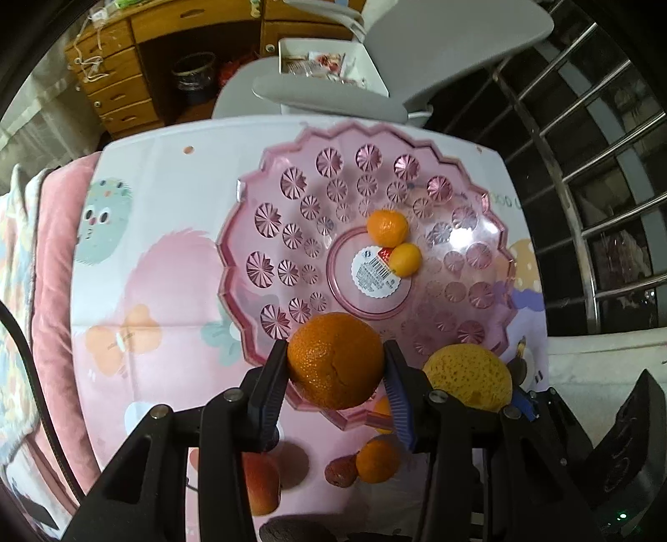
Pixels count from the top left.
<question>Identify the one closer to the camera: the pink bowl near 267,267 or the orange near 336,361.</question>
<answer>The orange.</answer>
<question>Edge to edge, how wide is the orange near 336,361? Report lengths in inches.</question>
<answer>Approx. 1.6 in.</answer>
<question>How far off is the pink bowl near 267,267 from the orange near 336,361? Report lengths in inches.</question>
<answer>Approx. 5.0 in.</answer>
